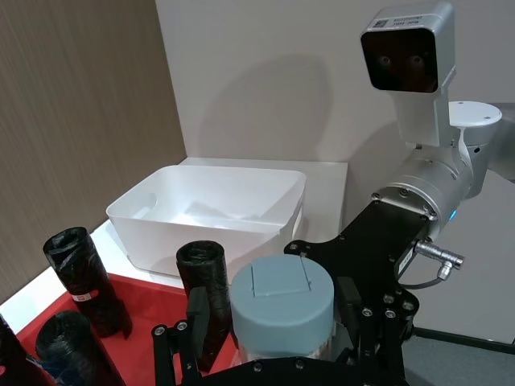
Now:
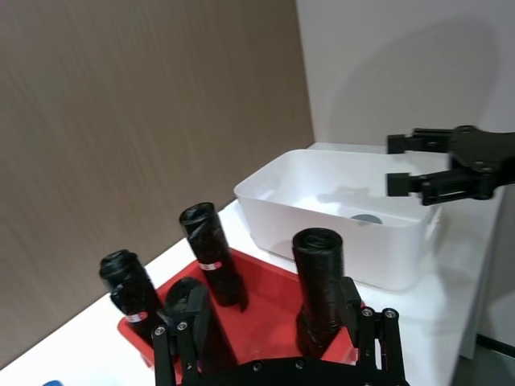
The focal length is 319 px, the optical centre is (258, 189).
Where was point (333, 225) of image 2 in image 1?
[213, 237]
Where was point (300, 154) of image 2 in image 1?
[173, 171]
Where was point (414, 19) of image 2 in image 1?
[269, 50]
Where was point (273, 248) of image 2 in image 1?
[153, 267]
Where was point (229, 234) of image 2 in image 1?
[103, 259]
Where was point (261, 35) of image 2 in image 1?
[126, 49]
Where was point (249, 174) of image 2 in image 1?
[120, 193]
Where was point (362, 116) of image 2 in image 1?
[231, 132]
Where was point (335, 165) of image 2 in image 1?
[209, 179]
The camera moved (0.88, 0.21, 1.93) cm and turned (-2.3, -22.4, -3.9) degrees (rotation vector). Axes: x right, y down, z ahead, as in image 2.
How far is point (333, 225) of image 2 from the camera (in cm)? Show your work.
In image 1: (213, 237)
Lens distortion: small
With the camera's turn undone = (213, 237) rotated by (2.3, 22.4, 3.9) degrees = (337, 226)
Disparity in x = 337 - 333 = 4 px, too small to triangulate
Depth by eye ≈ 41.7 cm
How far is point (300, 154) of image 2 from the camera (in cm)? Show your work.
In image 1: (173, 171)
Lens distortion: small
With the camera's turn undone = (173, 171) rotated by (2.3, 22.4, 3.9) degrees = (302, 157)
Disparity in y = 157 - 154 = 3 px, too small to triangulate
Depth by eye ≈ 63.8 cm
